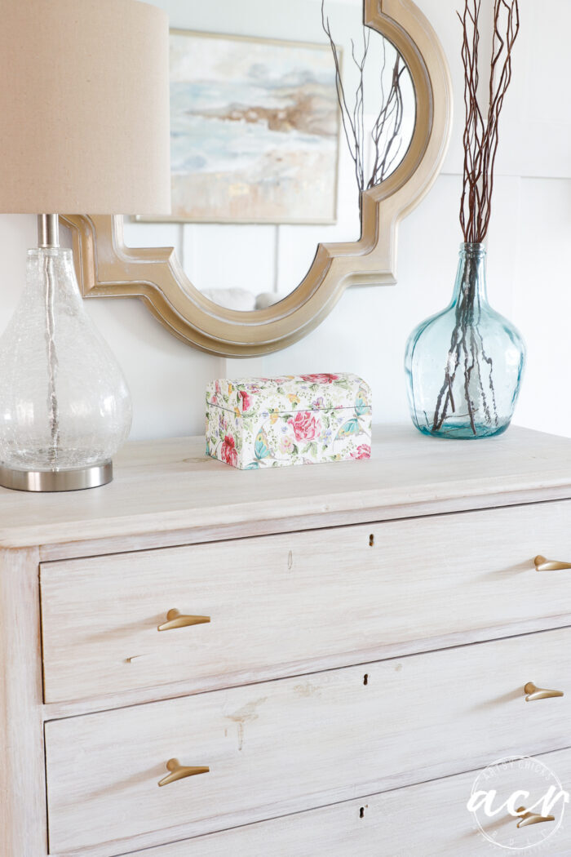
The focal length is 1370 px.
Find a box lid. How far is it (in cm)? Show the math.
Location: (290, 392)
Edges: (206, 394), (369, 391)
Span in the image = sqrt((369 - 206)**2 + (394 - 391)**2) = 163 px
True span ~ 23.4 cm
Distance from the camera = focal length * true span / span in the image = 1370 * 23.4 / 163 = 196.7 cm
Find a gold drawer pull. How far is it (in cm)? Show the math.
Location: (182, 620)
Edges: (158, 626), (209, 618)
Span in the image = sqrt((209 - 158)**2 + (626 - 618)**2) = 52 px
True span ~ 6.6 cm
Distance from the camera = focal length * true span / span in the image = 1370 * 6.6 / 52 = 173.9 cm
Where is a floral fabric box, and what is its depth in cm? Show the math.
Location: (289, 421)
Edges: (206, 424), (370, 415)
Span in the image = sqrt((370 - 206)**2 + (424 - 415)**2) = 164 px
True span ~ 23.6 cm
Distance from the camera = focal length * true span / span in the image = 1370 * 23.6 / 164 = 197.1 cm
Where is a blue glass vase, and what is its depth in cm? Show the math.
Location: (465, 361)
Edges: (458, 436), (477, 244)
Span in the image = sqrt((477 - 458)**2 + (436 - 244)**2) = 193 px
True span ~ 30.3 cm
Distance from the camera = focal length * true span / span in the image = 1370 * 30.3 / 193 = 215.1 cm
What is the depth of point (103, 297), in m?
2.085
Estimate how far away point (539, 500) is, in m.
1.963
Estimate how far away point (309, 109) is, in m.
2.151
